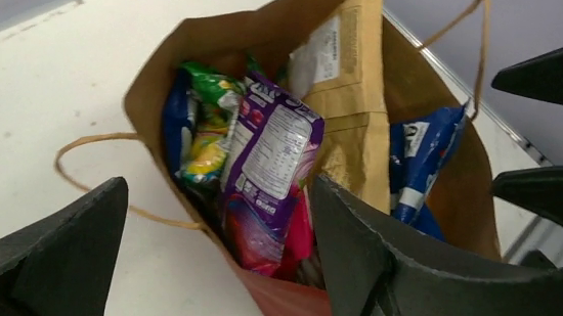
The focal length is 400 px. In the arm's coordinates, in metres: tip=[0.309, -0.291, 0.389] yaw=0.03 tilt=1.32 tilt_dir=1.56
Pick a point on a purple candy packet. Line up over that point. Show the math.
Purple candy packet: at (279, 132)
Going straight down, the gripper lands at: (186, 276)
Gap right in the picture ≈ 0.057 m
Gap up in the picture ≈ 0.080 m
Picture right, in the arm's axes = (cos(yaw), sin(yaw)) = (cos(0.03), sin(0.03)) = (1.000, 0.030)
Picture up, in the arm's axes = (-sin(yaw), cos(yaw)) = (-0.030, 1.000)
Move = gap right × picture right + gap up × picture up = 0.057 × (1.000, 0.030) + 0.080 × (-0.030, 1.000) = (0.055, 0.082) m
Target = tip + move = (0.309, -0.291) + (0.055, 0.082) = (0.364, -0.209) m
Length of the move = √(0.055² + 0.082²) = 0.099 m
Lined up already (within 0.02 m)? 0.099 ≥ 0.02, so no
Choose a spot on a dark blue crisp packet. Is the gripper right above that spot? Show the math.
Dark blue crisp packet: at (432, 136)
Going straight down, the gripper lands at: (186, 276)
Gap right in the picture ≈ 0.170 m
Gap up in the picture ≈ 0.074 m
Picture right, in the arm's axes = (cos(yaw), sin(yaw)) = (cos(0.03), sin(0.03)) = (1.000, 0.030)
Picture up, in the arm's axes = (-sin(yaw), cos(yaw)) = (-0.030, 1.000)
Move = gap right × picture right + gap up × picture up = 0.170 × (1.000, 0.030) + 0.074 × (-0.030, 1.000) = (0.168, 0.079) m
Target = tip + move = (0.309, -0.291) + (0.168, 0.079) = (0.477, -0.212) m
Length of the move = √(0.168² + 0.079²) = 0.186 m
Lined up (within 0.02 m)? 0.186 ≥ 0.02, so no
